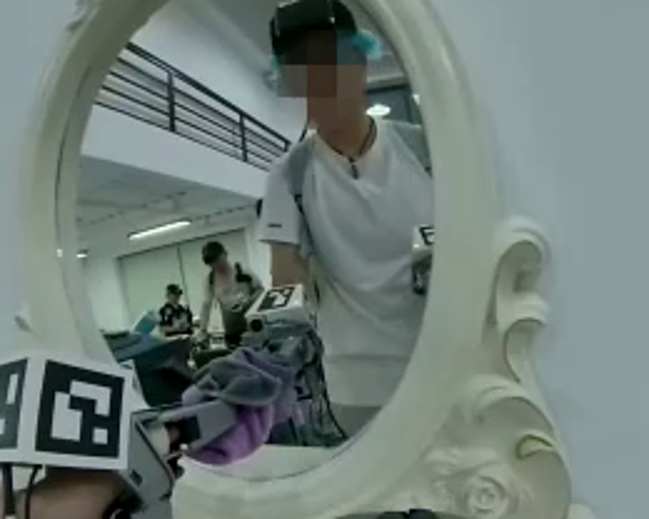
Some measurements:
Taking the cloth located at 255,397 as the reference, point 213,8 is farther away by 4.21 m.
The distance from the camera to point 552,275 is 0.27 m.
When point 460,56 and point 148,46 are compared by camera distance, the farther is point 148,46.
In the comparison between point 156,138 and point 512,168, the closer to the camera is point 512,168.
Point 180,113 sits 4.23 m from the camera.
